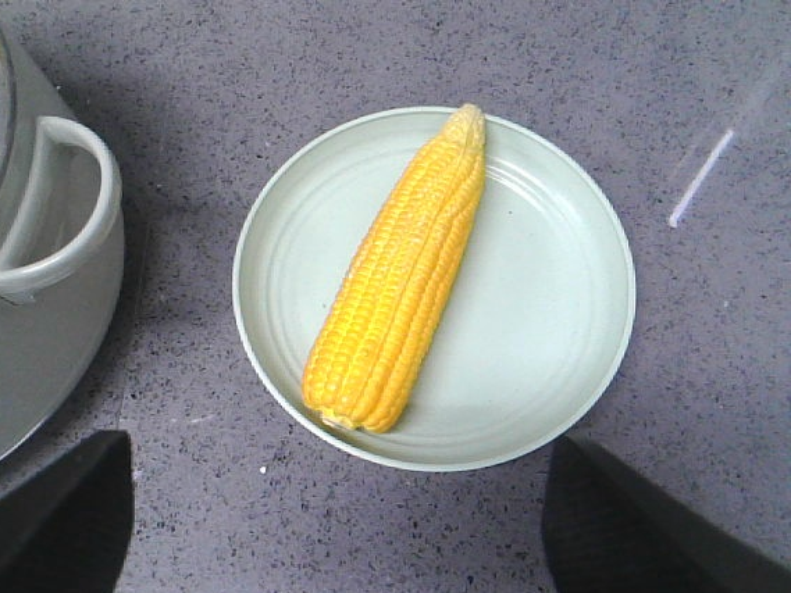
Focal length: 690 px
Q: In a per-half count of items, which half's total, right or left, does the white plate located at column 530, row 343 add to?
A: Right.
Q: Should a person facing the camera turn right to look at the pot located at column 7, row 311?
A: Yes.
